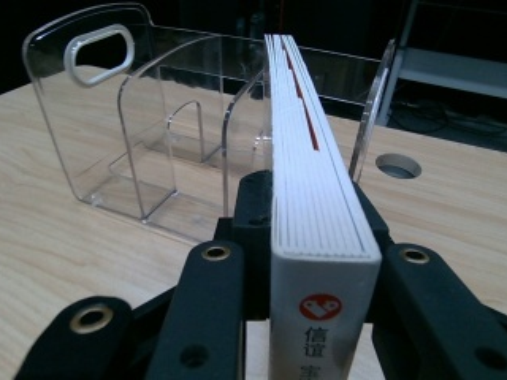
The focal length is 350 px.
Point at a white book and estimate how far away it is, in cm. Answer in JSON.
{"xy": [312, 197], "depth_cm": 7.4}
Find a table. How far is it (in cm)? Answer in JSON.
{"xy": [27, 262], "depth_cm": 26.7}
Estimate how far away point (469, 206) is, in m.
0.332
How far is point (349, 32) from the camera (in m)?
1.327
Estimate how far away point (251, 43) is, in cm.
31.9
